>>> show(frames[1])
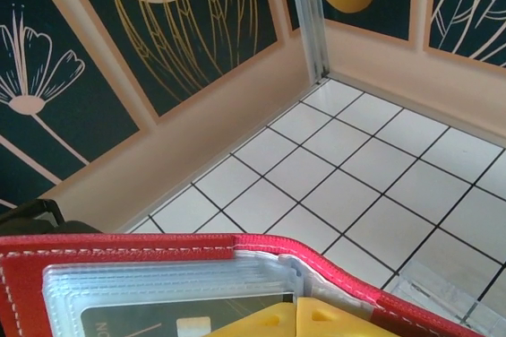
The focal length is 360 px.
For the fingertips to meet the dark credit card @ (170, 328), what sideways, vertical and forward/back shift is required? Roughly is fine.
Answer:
It needs 0.03 m to the left, 0.00 m down and 0.00 m back.
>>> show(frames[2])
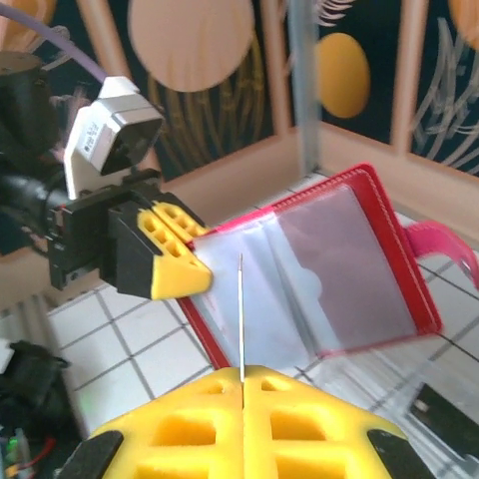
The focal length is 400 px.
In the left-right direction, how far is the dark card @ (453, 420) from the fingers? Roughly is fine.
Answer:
That's 0.23 m to the right.
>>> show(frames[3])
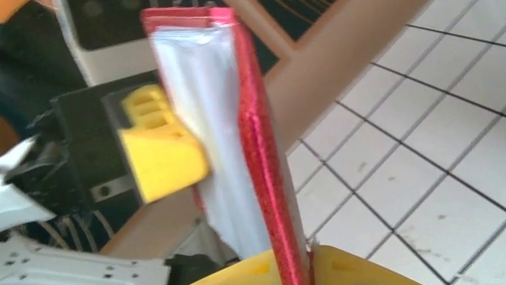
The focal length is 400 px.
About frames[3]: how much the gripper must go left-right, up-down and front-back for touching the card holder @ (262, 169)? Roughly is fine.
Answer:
Head 0.01 m to the left, 0.04 m up and 0.02 m back.
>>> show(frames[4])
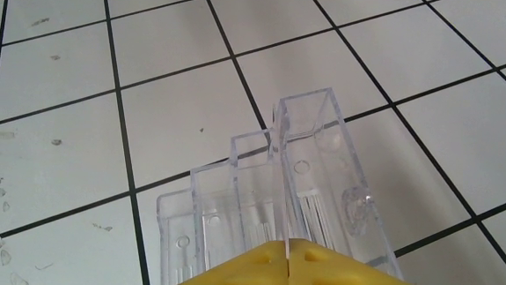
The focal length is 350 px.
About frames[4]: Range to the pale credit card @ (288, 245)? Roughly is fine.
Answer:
Depth: 0.08 m.
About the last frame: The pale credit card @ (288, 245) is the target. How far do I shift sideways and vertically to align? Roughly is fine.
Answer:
You'd go 0.00 m to the right and 0.01 m up.
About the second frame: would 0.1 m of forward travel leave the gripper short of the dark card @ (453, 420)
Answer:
Yes
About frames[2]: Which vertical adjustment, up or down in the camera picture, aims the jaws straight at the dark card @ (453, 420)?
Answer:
Move down in the image.
